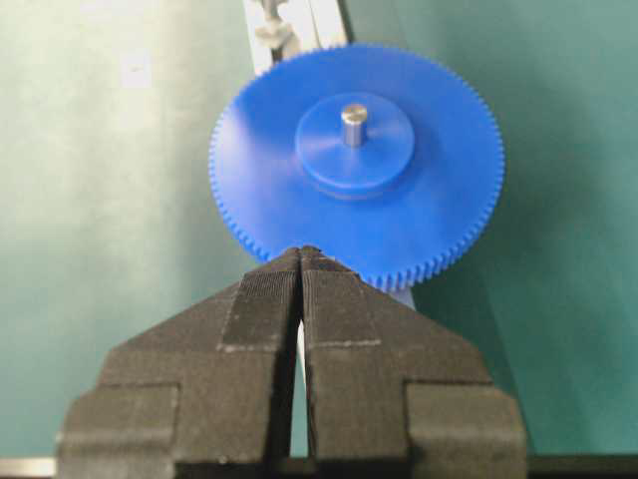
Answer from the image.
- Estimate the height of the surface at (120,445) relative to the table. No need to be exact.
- 26 cm
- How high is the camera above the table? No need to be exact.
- 33 cm
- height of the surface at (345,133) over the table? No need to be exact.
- 7 cm
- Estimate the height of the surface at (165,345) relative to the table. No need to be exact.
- 25 cm
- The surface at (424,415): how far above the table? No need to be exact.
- 26 cm
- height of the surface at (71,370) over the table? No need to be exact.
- 0 cm
